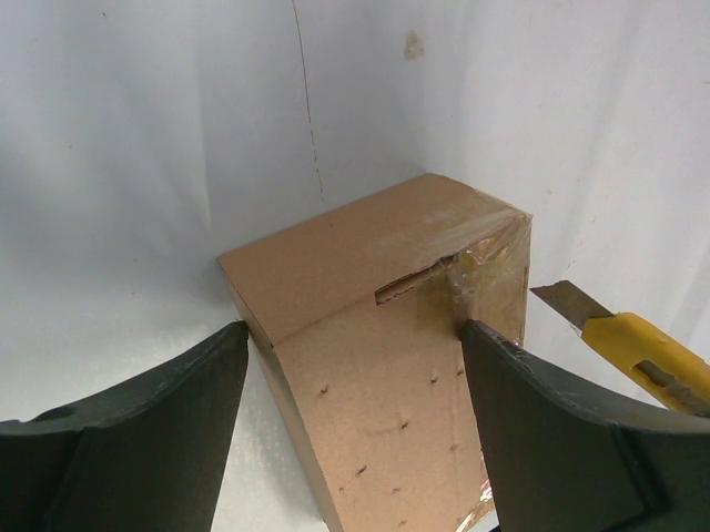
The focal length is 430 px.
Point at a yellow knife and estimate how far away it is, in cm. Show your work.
Pixel: (632, 344)
Edge pixels: (612, 363), (646, 321)
Size in pixels = √((646 - 612)² + (363 - 321)²) = 54 px
Physical size ≈ 1.6 cm
Depth = focal length · physical size / size in pixels = 430 · 1.6 / 54 = 12.7 cm
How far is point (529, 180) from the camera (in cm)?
21.3
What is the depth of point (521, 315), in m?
0.167
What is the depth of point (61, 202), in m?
0.115
